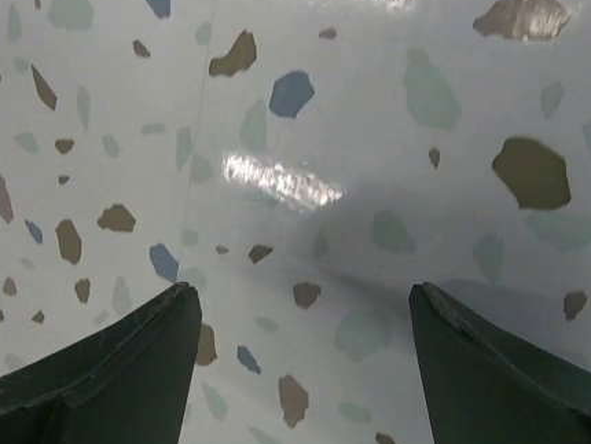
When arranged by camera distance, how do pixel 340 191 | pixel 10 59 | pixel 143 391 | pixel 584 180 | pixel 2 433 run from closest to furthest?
pixel 2 433, pixel 143 391, pixel 584 180, pixel 340 191, pixel 10 59

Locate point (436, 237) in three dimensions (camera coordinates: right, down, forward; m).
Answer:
(0.039, 0.004, 0.150)

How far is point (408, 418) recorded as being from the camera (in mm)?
168

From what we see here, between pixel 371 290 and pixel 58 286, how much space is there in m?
0.142

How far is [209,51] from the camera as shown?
0.169 metres

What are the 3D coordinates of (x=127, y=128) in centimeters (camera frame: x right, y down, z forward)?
(-5.9, -3.3, 19.2)

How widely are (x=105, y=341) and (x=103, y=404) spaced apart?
0.80 inches

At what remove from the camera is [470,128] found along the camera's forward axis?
0.138m

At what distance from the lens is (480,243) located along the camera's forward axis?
0.145 m

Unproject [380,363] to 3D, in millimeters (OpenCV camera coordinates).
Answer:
(26, 44, 168)

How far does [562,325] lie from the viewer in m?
0.139

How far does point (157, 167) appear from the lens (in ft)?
0.623

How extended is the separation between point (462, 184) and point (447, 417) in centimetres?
6.1

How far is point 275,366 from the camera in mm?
187

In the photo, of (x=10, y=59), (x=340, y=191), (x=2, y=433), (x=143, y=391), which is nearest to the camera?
(x=2, y=433)

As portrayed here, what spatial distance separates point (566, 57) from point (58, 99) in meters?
0.172

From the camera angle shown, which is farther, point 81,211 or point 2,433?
point 81,211

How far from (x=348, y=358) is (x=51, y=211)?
5.32 inches

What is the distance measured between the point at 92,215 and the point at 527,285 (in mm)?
157

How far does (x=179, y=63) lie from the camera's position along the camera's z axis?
175 mm

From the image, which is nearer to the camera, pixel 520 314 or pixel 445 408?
pixel 445 408

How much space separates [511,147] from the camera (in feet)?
0.443

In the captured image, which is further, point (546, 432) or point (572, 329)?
point (572, 329)
